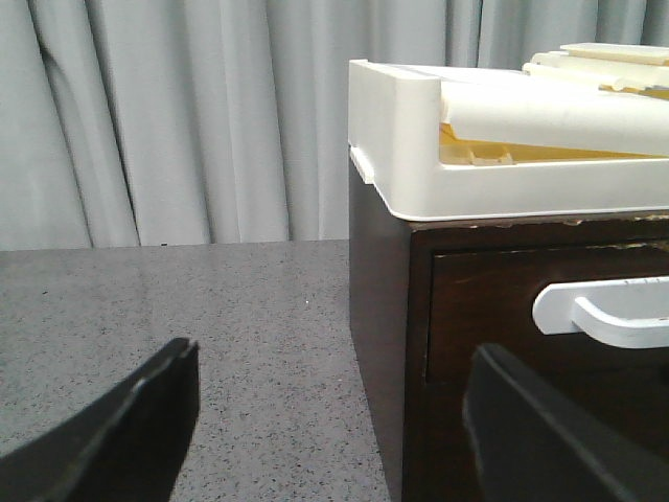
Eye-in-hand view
For point column 81, row 127 and point column 647, row 289, how much farther from the camera is the first (centimetres)?
=> 46.3
Is point column 182, row 80 more distant from the camera than 40 cm?
=> Yes.
How much distance separates the camera from point column 579, row 320 (centimetres)?
=> 27.0
Which is farther away in this picture, point column 364, row 461 or point column 78, row 249?
=> point column 78, row 249
